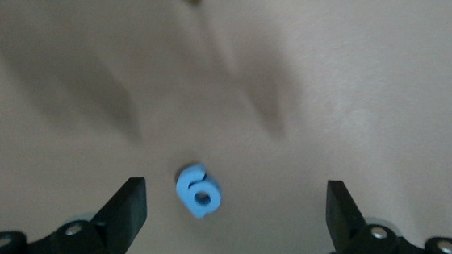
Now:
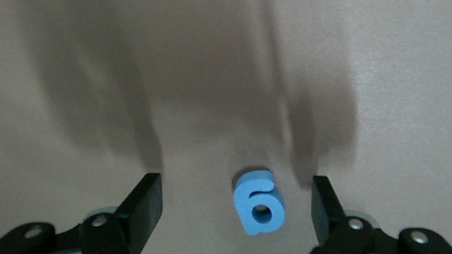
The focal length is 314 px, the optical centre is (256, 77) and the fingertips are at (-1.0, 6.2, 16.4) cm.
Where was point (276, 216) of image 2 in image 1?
[214, 198]
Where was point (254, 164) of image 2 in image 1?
[187, 161]
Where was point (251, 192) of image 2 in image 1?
[189, 183]
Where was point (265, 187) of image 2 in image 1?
[199, 177]
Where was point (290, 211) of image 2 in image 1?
[225, 192]
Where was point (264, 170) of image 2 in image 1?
[196, 164]
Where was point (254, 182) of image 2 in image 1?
[190, 175]
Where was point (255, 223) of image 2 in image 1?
[199, 208]
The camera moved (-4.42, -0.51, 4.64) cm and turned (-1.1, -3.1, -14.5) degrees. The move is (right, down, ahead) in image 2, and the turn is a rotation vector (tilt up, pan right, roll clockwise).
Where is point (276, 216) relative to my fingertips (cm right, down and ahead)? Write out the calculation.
Match in image 1: (214, 198)
Lens distortion: small
Corrected for the turn = (214, 198) rotated by (1.1, 3.1, 14.5) degrees = (204, 178)
Shift in x = 204 - 276 = -72 px
Pixels from centre = 204 - 256 = -52 px
Depth = (focal length · move right - pixels from centre · move ahead) / shift = (314 · (-4.42) - (-52) · 4.64) / (-72) = (-1387.88 - (-241.28)) / (-72) = -1146.6 / (-72) = 15.9 cm
Right of the camera = (x - centre x) · depth / focal length = (276 - 256) · 15.9 / 314 = 1.0 cm
Down from the camera = (y - centre y) · depth / focal length = (216 - 77) · 15.9 / 314 = 7.0 cm
Offset = (right, down, depth) - fingertips = (1.0, 7.0, 15.9) - (-1.0, 6.2, 16.4) = (2.0, 0.8, -0.5) cm
Would closing now pinch that exact spot? maybe
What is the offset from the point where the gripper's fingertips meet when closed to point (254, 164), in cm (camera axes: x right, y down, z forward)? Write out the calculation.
Match in image 1: (187, 161)
Lens distortion: small
Corrected for the turn = (187, 161) rotated by (1.1, 3.1, 14.5) degrees = (187, 136)
Shift in x = 187 - 254 = -67 px
Pixels from centre = 187 - 256 = -69 px
Depth = (focal length · move right - pixels from centre · move ahead) / shift = (314 · (-4.42) - (-69) · 4.64) / (-67) = (-1387.88 - (-320.16)) / (-67) = -1067.72 / (-67) = 15.9 cm
Right of the camera = (x - centre x) · depth / focal length = (254 - 256) · 15.9 / 314 = -0.1 cm
Down from the camera = (y - centre y) · depth / focal length = (164 - 77) · 15.9 / 314 = 4.4 cm
Offset = (right, down, depth) - fingertips = (-0.1, 4.4, 15.9) - (-1.0, 6.2, 16.4) = (0.9, -1.8, -0.5) cm
Would closing now pinch that exact spot? maybe
